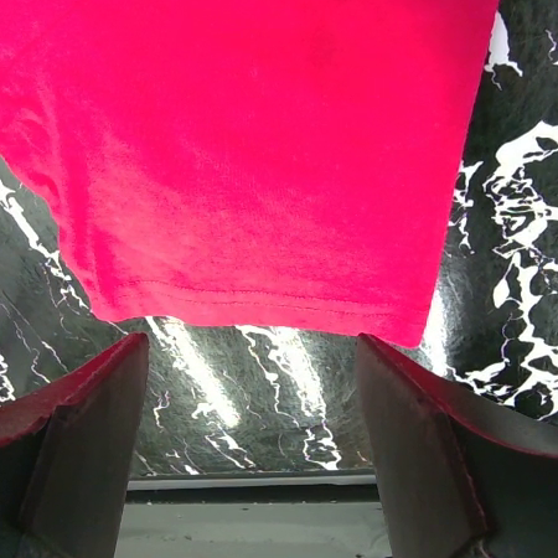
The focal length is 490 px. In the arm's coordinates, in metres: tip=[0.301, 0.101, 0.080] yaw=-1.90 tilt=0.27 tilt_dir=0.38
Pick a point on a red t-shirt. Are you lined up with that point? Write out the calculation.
Red t-shirt: at (241, 146)
Going straight down, the gripper lands at: (281, 226)
Offset right in the picture: about -0.016 m
Offset up in the picture: about 0.034 m
Picture right, in the arm's axes = (cos(yaw), sin(yaw)) = (cos(-1.90), sin(-1.90)) = (-0.323, -0.946)
Picture up, in the arm's axes = (-sin(yaw), cos(yaw)) = (0.946, -0.323)
Move = offset right * picture right + offset up * picture up = -0.016 * (-0.323, -0.946) + 0.034 * (0.946, -0.323) = (0.037, 0.004) m
New position = tip + move = (0.301, 0.101) + (0.037, 0.004) = (0.338, 0.105) m
Length of the move = sqrt(0.037^2 + 0.004^2) = 0.037 m
Lined up (within 0.02 m)? 0.037 >= 0.02, so no
